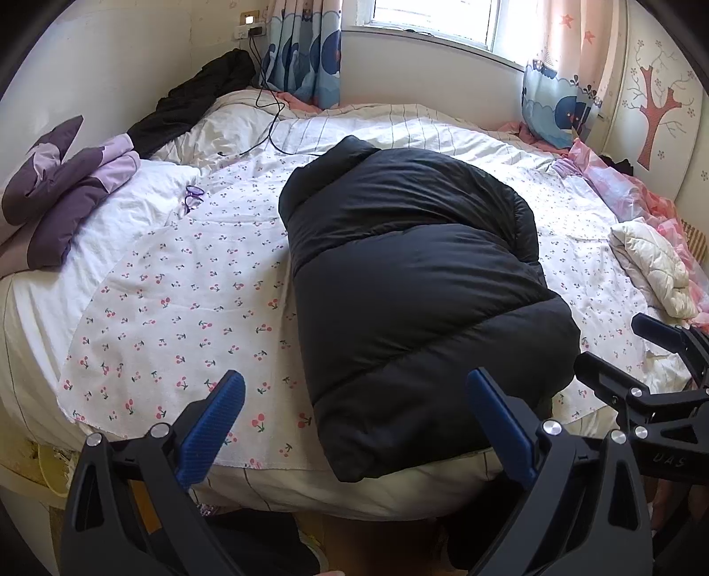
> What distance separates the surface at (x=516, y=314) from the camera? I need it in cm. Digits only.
15.5
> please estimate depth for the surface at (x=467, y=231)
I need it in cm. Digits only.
20.6
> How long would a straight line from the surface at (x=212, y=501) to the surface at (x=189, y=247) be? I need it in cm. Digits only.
37.3
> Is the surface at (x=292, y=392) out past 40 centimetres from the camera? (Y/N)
N.
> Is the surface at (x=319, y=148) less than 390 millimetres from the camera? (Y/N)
N.
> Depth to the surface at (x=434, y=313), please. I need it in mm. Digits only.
160
